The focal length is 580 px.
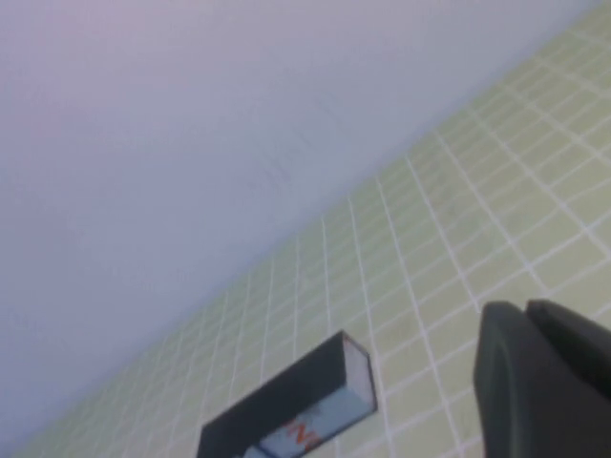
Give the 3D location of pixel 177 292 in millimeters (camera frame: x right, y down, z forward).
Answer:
(-194, 78, 887)

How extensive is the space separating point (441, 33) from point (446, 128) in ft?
0.38

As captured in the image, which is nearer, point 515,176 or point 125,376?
point 515,176

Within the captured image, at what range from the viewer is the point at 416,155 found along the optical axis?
2.455 ft

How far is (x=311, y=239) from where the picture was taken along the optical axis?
0.79 m

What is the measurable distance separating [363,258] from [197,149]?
28.2 cm

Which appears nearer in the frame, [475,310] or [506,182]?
[475,310]

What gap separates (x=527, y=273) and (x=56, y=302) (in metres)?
0.71

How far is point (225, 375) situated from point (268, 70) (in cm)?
37.4

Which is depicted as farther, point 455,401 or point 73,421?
point 73,421

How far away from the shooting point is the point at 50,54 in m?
0.70

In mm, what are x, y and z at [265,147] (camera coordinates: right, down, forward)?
(-51, -126, 771)

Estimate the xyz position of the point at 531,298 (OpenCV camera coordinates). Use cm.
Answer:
(16.0, 4.0, 41.1)

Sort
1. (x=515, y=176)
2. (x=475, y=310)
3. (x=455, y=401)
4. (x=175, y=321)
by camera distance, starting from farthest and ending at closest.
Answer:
(x=175, y=321) > (x=515, y=176) > (x=475, y=310) > (x=455, y=401)

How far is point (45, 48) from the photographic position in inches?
27.51

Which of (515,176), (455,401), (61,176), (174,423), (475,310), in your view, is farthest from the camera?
(61,176)

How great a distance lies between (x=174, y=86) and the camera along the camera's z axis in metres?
0.73

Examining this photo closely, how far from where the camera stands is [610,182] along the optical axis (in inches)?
17.43

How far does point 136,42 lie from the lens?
698 mm

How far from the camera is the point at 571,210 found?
450mm

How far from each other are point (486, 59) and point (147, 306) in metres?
0.60

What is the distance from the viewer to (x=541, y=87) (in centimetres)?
64.0

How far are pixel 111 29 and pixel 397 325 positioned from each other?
485mm
